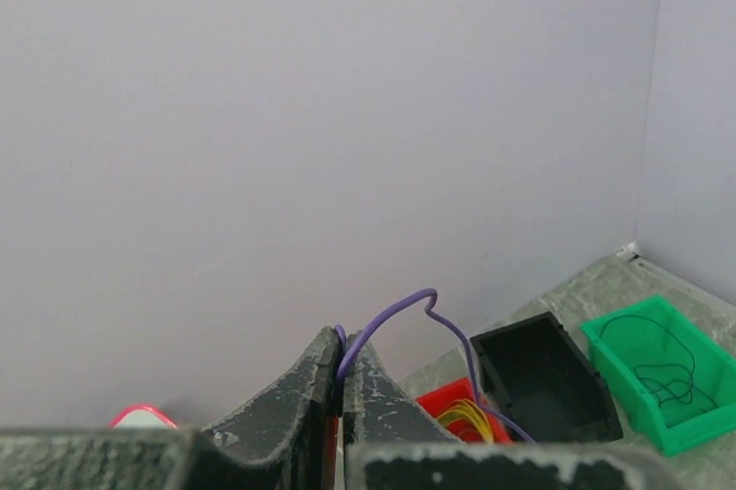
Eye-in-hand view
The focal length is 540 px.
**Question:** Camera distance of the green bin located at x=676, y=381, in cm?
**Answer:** Close to 69.6 centimetres.

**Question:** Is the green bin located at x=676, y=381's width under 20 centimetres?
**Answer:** yep

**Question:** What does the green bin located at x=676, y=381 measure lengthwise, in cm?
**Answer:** Approximately 18.7 centimetres.

